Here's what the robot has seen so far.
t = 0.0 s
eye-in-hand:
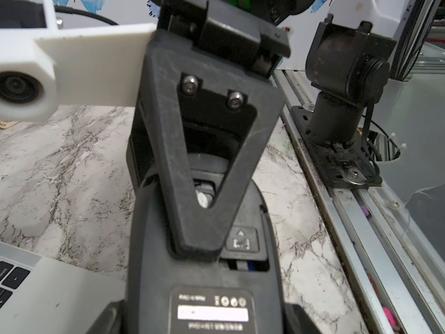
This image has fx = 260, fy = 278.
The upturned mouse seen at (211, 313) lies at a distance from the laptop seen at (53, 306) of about 19.6 centimetres.
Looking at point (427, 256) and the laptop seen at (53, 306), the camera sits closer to the laptop seen at (53, 306).
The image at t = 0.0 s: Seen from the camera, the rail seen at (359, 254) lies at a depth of 27.5 centimetres.
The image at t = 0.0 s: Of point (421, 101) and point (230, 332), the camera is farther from point (421, 101).
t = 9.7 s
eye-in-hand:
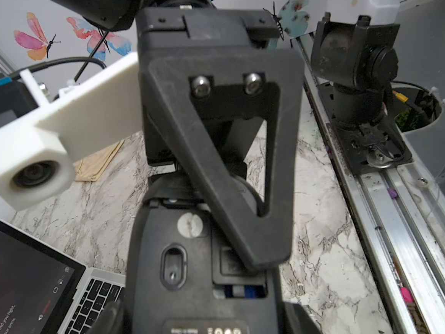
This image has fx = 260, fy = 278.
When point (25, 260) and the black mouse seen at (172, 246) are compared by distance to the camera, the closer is the black mouse seen at (172, 246).
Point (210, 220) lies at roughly 8.9 centimetres from the camera.
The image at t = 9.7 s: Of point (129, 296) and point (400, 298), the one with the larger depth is point (400, 298).
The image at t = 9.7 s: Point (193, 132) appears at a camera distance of 7.9 centimetres.
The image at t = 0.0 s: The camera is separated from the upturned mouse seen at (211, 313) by 6.8 centimetres.
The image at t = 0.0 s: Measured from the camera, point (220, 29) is 9.9 centimetres away.
